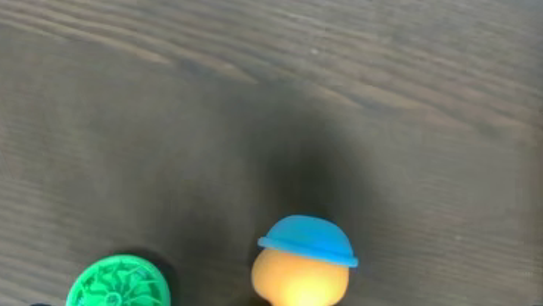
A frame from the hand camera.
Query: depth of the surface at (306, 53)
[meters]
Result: It's 0.356 meters away.
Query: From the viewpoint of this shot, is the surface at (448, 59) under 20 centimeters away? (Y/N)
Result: N
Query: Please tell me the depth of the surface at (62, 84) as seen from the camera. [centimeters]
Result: Depth: 32.3 centimeters.
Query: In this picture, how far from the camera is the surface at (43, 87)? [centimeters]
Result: Approximately 32.1 centimeters.
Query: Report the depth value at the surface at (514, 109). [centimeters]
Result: Maybe 35.4 centimeters.
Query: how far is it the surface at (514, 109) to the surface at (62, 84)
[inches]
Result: Roughly 12.7 inches.
